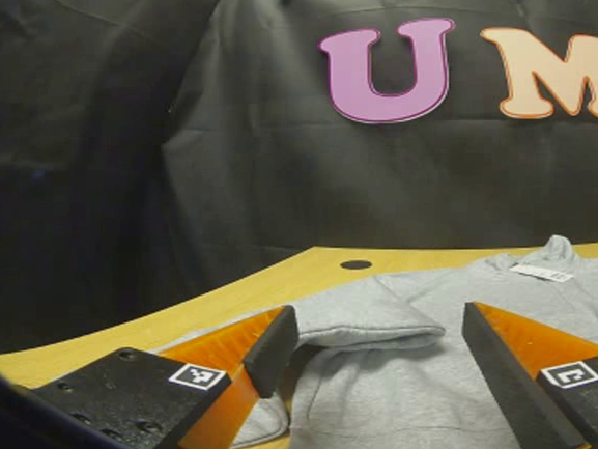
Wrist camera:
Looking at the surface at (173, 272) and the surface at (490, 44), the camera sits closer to the surface at (490, 44).
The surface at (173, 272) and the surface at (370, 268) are 485 millimeters apart.
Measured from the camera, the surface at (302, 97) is 638 millimeters away.
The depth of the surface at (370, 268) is 516 millimeters.
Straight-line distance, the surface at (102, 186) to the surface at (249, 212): 324 millimeters.
